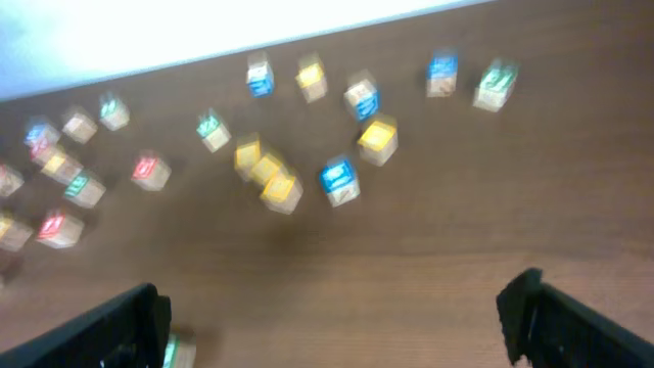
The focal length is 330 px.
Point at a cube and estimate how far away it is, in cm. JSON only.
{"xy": [494, 91], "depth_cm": 37.6}
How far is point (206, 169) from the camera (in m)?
0.458
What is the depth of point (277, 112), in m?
0.486
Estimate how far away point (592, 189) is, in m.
0.317
